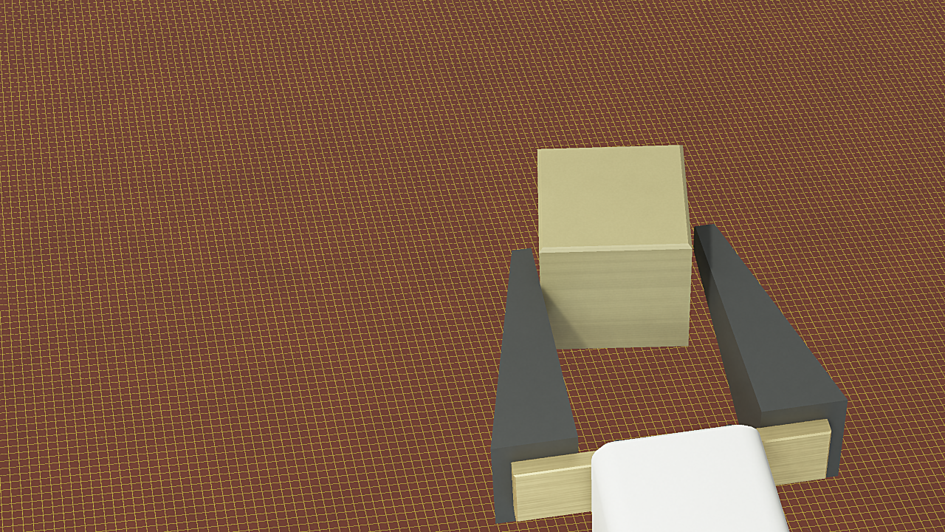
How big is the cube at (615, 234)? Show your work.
Physical size ≈ 6.8 cm
Endpoints: (613, 147), (618, 347)
Size in pixels = sqrt((618 - 613)^2 + (347 - 147)^2) = 200 px
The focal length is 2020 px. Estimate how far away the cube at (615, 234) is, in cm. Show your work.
Depth = focal length * physical size / size in pixels = 2020 * 6.8 / 200 = 68.7 cm
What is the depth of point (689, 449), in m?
0.60
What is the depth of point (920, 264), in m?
2.18
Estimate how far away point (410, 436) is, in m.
1.93
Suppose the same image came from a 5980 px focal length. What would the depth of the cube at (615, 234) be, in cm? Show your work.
Depth = focal length * physical size / size in pixels = 5980 * 6.8 / 200 = 203.3 cm
